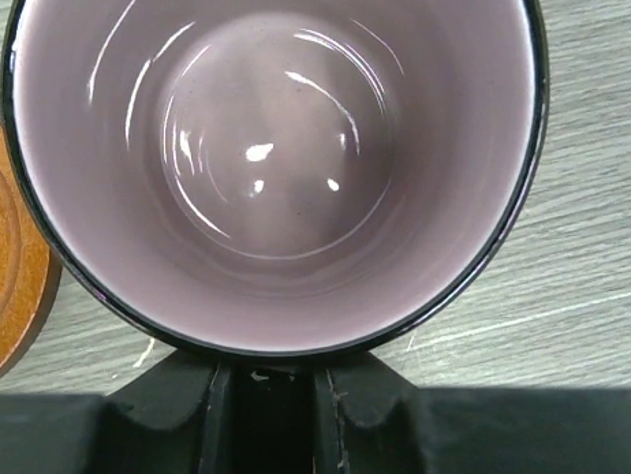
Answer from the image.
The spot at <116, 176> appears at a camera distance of 4 inches.
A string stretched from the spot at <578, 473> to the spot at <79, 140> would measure 4 inches.
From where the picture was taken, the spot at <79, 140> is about 4 inches away.
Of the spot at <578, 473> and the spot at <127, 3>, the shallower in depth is the spot at <578, 473>.
